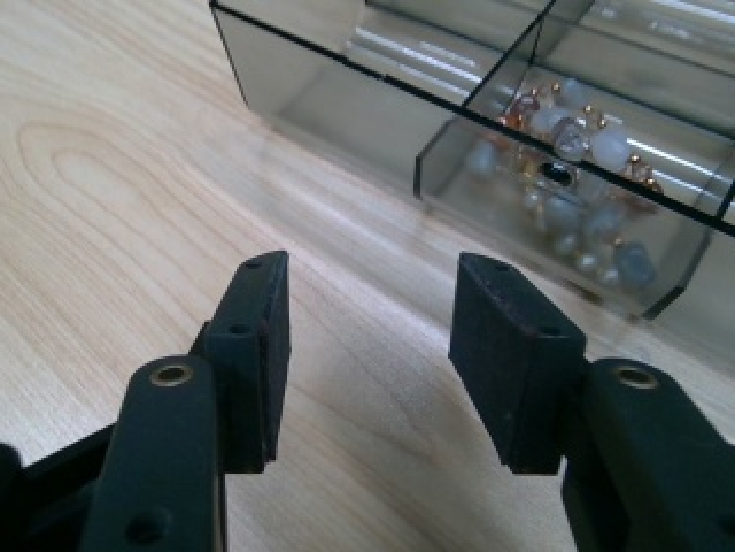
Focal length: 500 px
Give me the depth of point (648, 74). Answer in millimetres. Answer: 158 millimetres
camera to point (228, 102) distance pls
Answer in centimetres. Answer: 16.8 centimetres
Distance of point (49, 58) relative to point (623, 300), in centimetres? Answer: 21.6 centimetres
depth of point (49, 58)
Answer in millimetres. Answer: 186 millimetres
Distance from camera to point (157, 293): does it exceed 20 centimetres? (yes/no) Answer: no
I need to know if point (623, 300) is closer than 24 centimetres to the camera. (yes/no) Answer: yes
